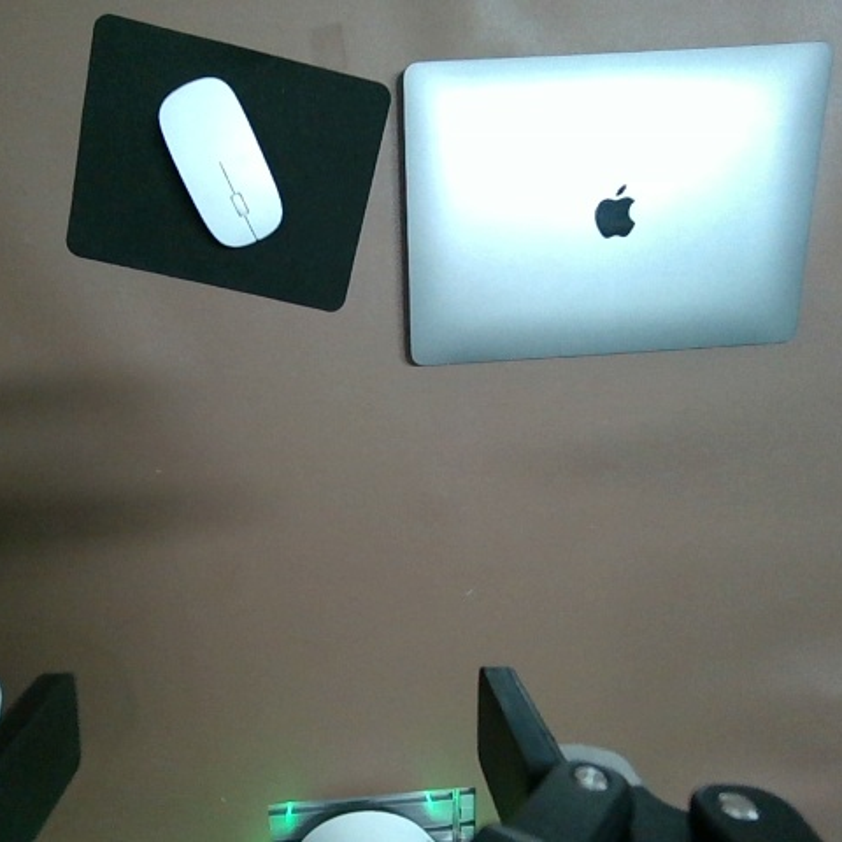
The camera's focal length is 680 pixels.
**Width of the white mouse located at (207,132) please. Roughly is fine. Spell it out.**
Six centimetres.

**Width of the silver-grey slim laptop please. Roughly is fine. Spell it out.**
Twenty-one centimetres.

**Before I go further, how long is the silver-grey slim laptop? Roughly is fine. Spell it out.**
Thirty centimetres.

